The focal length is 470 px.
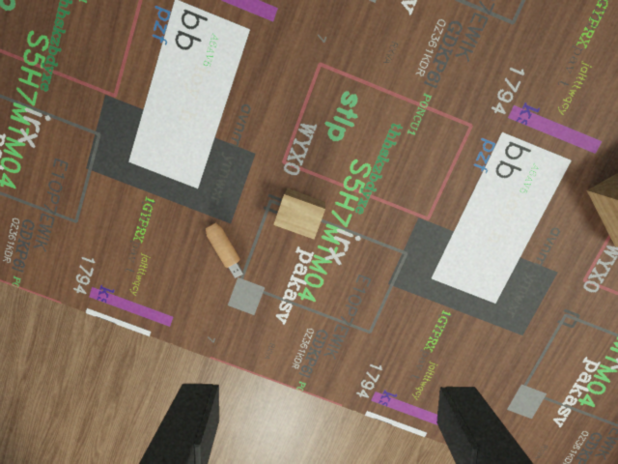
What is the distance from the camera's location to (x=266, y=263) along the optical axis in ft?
1.378

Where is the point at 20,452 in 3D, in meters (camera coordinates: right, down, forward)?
(-0.751, 0.575, 1.231)

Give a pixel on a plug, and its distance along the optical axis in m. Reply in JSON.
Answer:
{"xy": [224, 248], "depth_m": 0.405}

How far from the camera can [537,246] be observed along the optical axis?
40.6 centimetres

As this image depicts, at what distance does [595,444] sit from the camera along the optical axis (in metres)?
0.452

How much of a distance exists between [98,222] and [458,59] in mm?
331

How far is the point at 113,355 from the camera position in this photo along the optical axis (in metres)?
1.149

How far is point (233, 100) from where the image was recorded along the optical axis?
1.267 feet

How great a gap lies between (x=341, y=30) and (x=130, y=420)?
3.742 feet

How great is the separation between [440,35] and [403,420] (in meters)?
0.344

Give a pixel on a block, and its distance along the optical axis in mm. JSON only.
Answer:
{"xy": [300, 214], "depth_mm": 377}

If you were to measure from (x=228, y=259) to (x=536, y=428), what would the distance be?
332 mm

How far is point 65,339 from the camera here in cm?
114.3

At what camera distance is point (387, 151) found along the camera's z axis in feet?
1.284

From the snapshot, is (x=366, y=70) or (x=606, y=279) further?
(x=606, y=279)

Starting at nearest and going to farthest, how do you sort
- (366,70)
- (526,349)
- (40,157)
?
1. (366,70)
2. (40,157)
3. (526,349)

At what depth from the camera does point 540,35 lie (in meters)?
0.365

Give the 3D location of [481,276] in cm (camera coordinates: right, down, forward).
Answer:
(15.1, 3.9, 41.5)

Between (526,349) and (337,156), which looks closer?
(337,156)
